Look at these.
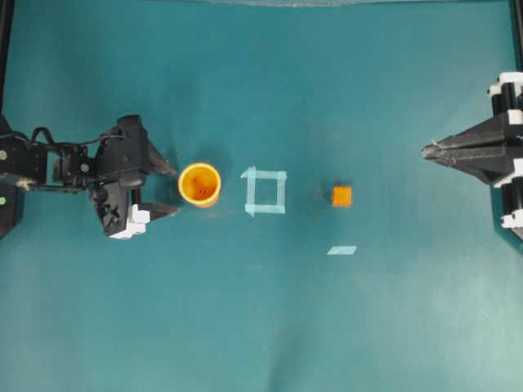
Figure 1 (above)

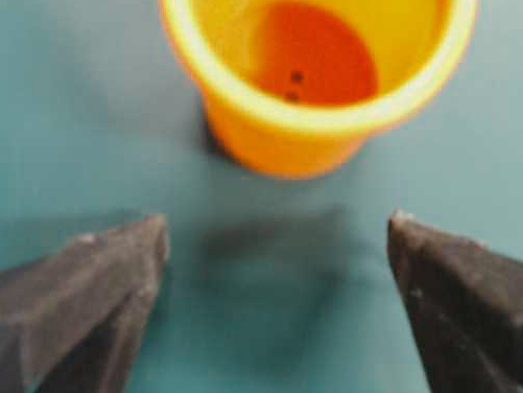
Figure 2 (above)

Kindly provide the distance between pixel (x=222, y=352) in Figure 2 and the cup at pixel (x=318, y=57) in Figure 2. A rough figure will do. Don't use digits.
Eighty-two millimetres.
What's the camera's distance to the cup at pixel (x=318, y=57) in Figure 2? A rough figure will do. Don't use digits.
One hundred eighty-one millimetres.
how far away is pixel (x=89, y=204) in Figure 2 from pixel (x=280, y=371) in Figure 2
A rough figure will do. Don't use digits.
Sixty-five millimetres.
